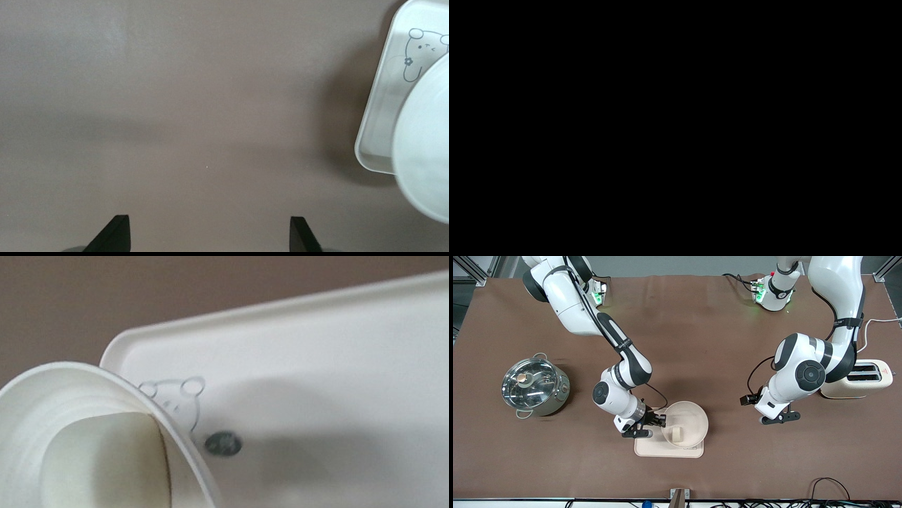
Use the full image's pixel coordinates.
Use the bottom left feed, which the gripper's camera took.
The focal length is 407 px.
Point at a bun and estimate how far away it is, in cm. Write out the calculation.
Pixel: (106, 485)
Endpoints: (41, 496), (170, 484)
Span in pixels = √((170 - 41)² + (496 - 484)²) = 130 px
Real span ≈ 5.6 cm
Depth = focal length × real span / span in pixels = 407 × 5.6 / 130 = 17.5 cm
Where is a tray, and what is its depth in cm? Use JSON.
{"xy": [400, 450], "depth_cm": 20.5}
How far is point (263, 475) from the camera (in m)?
0.242
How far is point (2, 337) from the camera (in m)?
0.377
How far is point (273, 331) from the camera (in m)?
0.238
